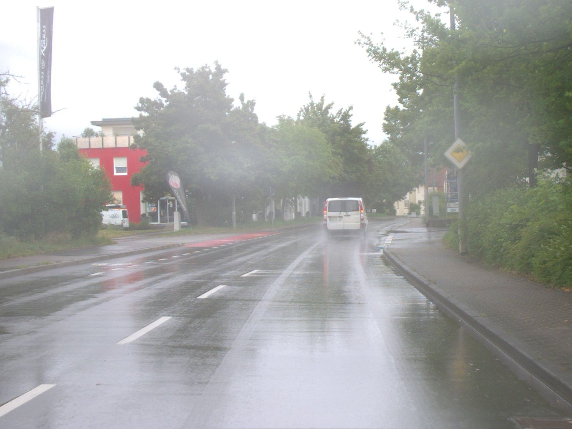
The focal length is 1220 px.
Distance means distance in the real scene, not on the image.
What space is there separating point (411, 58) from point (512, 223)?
958 cm

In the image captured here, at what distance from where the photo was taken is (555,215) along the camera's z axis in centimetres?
2352

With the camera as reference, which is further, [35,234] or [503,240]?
[35,234]

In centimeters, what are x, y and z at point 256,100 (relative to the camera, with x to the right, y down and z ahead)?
(-183, -696, 7505)

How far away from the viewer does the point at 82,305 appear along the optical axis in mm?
38162

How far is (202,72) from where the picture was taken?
69.7m

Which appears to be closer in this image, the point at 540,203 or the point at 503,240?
the point at 540,203

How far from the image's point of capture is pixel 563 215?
21451 millimetres

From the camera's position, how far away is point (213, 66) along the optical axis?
233 ft

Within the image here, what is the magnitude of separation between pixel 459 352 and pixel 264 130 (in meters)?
39.9

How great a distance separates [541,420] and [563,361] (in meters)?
2.09

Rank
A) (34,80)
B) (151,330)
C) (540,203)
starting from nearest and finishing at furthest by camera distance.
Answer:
(151,330), (540,203), (34,80)

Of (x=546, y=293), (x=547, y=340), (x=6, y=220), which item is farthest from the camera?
(x=6, y=220)

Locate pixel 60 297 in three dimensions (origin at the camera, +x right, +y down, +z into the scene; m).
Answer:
(-6.92, 2.55, 37.70)

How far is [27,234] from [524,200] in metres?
16.3

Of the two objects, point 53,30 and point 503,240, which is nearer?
point 503,240

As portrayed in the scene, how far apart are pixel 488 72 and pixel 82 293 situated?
22447 millimetres

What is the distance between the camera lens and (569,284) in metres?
19.3

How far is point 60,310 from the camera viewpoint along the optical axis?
1504 inches

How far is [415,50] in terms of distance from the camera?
33556 millimetres

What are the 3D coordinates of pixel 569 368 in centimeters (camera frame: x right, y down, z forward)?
(237, 128, 1021)

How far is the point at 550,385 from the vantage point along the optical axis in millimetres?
9976

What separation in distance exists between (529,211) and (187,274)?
4433 centimetres
